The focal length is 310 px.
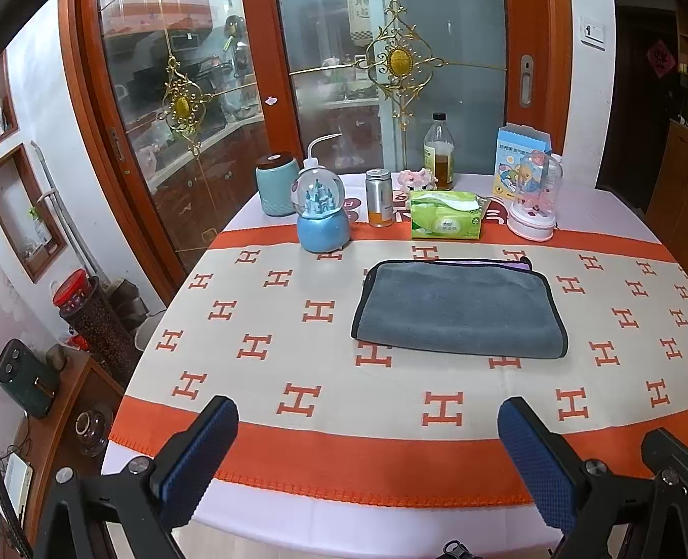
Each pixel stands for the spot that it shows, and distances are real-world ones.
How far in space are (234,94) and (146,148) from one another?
0.441 metres

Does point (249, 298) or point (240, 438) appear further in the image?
point (249, 298)

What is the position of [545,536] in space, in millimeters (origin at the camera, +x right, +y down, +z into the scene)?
(202, 255, 181)

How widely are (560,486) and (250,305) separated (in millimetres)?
498

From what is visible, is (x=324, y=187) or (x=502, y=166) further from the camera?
(x=502, y=166)

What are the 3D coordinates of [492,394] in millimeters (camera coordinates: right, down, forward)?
(177, 135, 325)

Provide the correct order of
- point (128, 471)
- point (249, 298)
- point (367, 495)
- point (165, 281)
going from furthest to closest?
1. point (165, 281)
2. point (249, 298)
3. point (367, 495)
4. point (128, 471)

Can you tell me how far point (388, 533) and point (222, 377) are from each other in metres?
0.294

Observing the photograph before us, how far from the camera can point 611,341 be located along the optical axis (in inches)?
13.36

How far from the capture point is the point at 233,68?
2.472 feet

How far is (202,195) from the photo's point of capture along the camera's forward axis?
108.3 centimetres

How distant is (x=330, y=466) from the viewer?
0.951 feet

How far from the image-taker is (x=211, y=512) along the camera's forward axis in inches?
9.95

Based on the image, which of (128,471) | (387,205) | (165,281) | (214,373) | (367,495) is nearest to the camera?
(128,471)

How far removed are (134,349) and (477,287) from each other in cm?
154.5

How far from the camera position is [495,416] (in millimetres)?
302

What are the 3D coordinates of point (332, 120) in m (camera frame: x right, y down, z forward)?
(-0.040, -0.468, 0.834)

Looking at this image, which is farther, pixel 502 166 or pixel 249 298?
pixel 502 166

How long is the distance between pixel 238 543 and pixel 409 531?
3.103 ft

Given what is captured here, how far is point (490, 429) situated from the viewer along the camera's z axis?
292 mm

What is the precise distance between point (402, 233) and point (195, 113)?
0.813 metres

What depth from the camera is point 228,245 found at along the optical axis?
26.35 inches

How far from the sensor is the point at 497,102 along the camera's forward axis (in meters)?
0.707
